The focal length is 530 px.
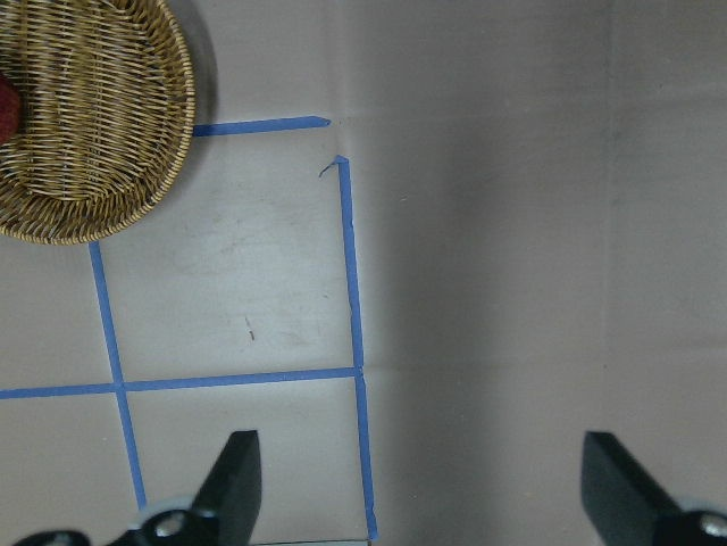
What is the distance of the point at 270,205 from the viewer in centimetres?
47.7

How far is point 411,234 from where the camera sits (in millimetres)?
482

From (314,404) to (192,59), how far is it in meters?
0.33

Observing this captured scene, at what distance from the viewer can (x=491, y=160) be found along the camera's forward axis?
46.9 centimetres

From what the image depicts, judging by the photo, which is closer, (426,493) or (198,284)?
(198,284)

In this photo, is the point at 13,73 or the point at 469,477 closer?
the point at 13,73

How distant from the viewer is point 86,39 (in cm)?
43.9

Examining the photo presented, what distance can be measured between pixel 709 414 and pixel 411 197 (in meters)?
0.37

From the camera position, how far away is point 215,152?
46.7 centimetres

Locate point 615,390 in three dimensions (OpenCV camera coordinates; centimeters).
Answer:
(24.1, 11.6, 51.4)

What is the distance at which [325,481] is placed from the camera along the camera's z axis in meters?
0.53

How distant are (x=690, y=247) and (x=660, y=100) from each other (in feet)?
0.45

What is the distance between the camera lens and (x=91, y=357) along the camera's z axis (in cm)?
50.5

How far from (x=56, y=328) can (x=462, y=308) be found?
387 mm

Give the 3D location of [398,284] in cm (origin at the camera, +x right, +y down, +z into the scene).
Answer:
(2.8, 1.2, 49.2)

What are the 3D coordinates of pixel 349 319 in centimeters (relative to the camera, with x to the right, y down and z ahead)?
(-1.8, 4.5, 49.8)

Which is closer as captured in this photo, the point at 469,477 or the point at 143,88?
the point at 143,88

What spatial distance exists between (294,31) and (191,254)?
0.22 meters

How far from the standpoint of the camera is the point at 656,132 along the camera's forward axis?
46.7 cm

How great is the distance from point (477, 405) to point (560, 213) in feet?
0.66

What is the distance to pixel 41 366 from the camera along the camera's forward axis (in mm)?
507
